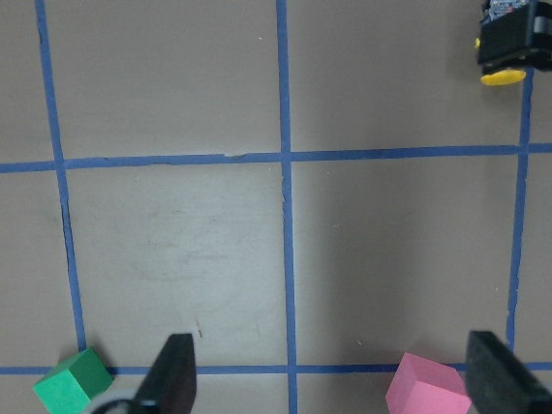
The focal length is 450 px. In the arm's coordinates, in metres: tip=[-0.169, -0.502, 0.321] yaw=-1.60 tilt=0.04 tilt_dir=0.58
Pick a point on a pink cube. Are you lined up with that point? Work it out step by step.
Pink cube: at (428, 401)
Where the gripper would land: (322, 214)
Gap right in the image ≈ 0.103 m
Gap up in the image ≈ -0.179 m
Image right, in the arm's axes = (cos(yaw), sin(yaw)) = (cos(-1.60), sin(-1.60)) = (-0.029, -1.000)
Image up, in the arm's axes = (-sin(yaw), cos(yaw)) = (1.000, -0.029)
Move = gap right · image right + gap up · image up = 0.103 · (-0.029, -1.000) + (-0.179) · (1.000, -0.029) = (-0.182, -0.098) m
Goal = tip + move = (-0.169, -0.502) + (-0.182, -0.098) = (-0.351, -0.600) m
Distance to move = √((-0.182)² + (-0.098)²) = 0.207 m
Lined up (within 0.02 m)? 0.207 ≥ 0.02, so no
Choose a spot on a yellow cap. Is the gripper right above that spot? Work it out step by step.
Yellow cap: at (493, 79)
Where the gripper would land: (322, 214)
Gap right in the image ≈ 0.161 m
Gap up in the image ≈ 0.129 m
Image right, in the arm's axes = (cos(yaw), sin(yaw)) = (cos(-1.60), sin(-1.60)) = (-0.029, -1.000)
Image up, in the arm's axes = (-sin(yaw), cos(yaw)) = (1.000, -0.029)
Move = gap right · image right + gap up · image up = 0.161 · (-0.029, -1.000) + 0.129 · (1.000, -0.029) = (0.124, -0.165) m
Goal = tip + move = (-0.169, -0.502) + (0.124, -0.165) = (-0.045, -0.667) m
Distance to move = √(0.124² + (-0.165)²) = 0.206 m
Lined up (within 0.02 m)? 0.206 ≥ 0.02, so no
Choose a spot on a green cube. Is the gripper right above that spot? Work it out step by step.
Green cube: at (79, 377)
Where the gripper would land: (322, 214)
Gap right in the image ≈ -0.255 m
Gap up in the image ≈ -0.166 m
Image right, in the arm's axes = (cos(yaw), sin(yaw)) = (cos(-1.60), sin(-1.60)) = (-0.029, -1.000)
Image up, in the arm's axes = (-sin(yaw), cos(yaw)) = (1.000, -0.029)
Move = gap right · image right + gap up · image up = -0.255 · (-0.029, -1.000) + (-0.166) · (1.000, -0.029) = (-0.159, 0.260) m
Goal = tip + move = (-0.169, -0.502) + (-0.159, 0.260) = (-0.328, -0.242) m
Distance to move = √((-0.159)² + 0.260²) = 0.305 m
Lined up (within 0.02 m)? 0.305 ≥ 0.02, so no
